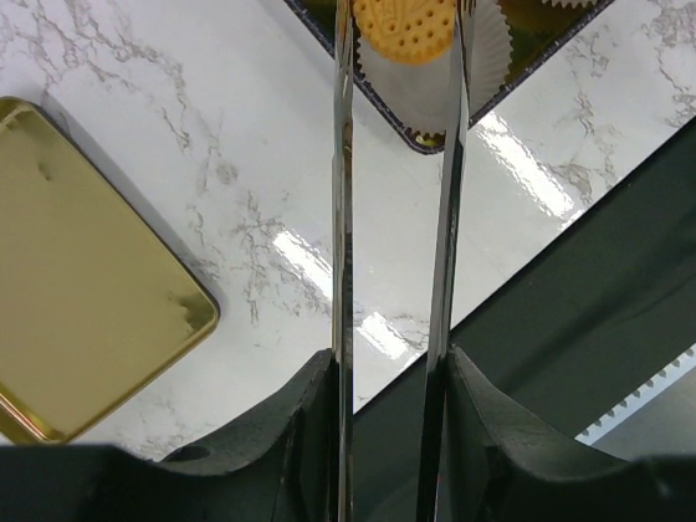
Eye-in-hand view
The axial distance from the jaws to the gold tin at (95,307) is 0.116 m.
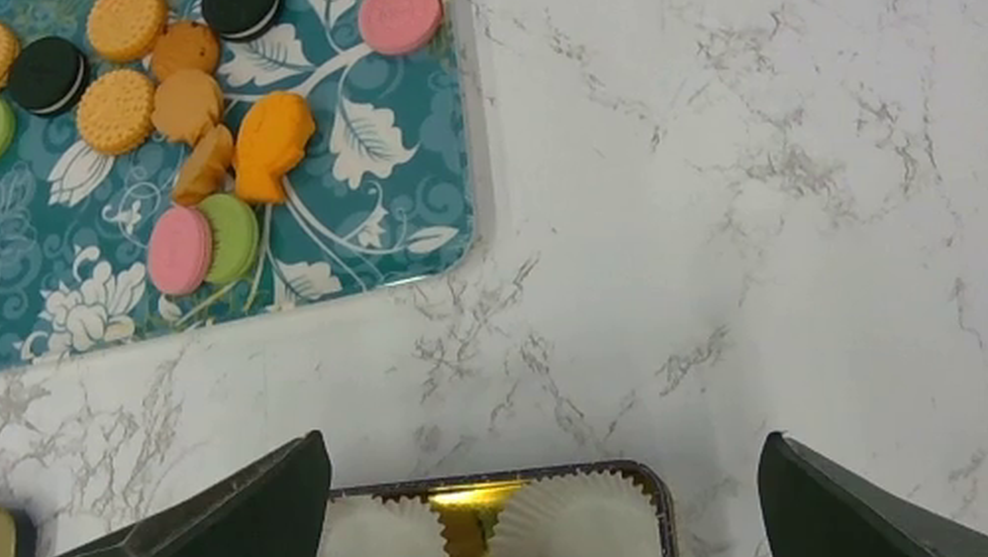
The axial distance from the jaws to the orange cookie at (113,111) is 0.288 m.
